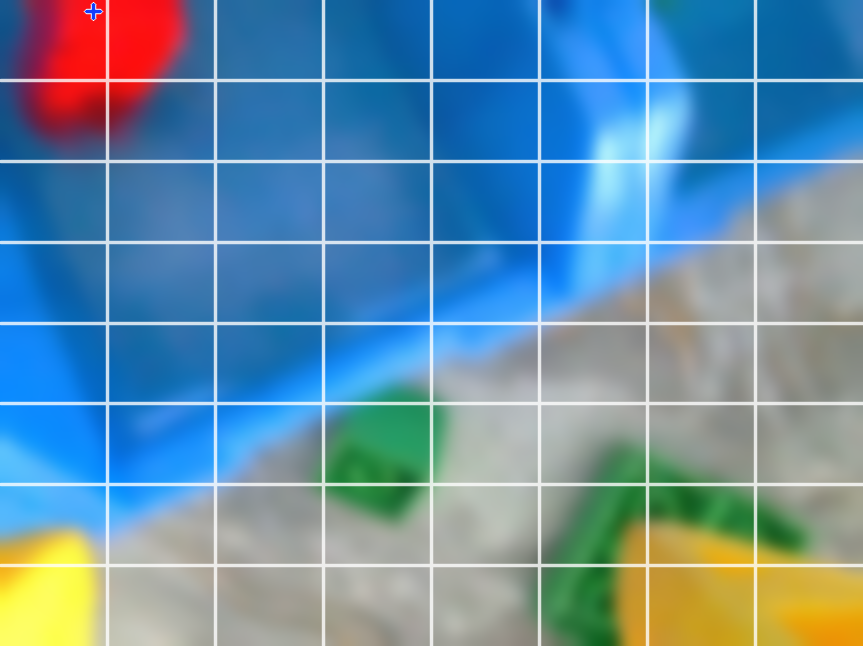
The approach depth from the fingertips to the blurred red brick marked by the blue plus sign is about 16.0 centimetres.
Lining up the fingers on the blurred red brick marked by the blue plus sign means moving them 7.3 centimetres to the left and 4.6 centimetres up.
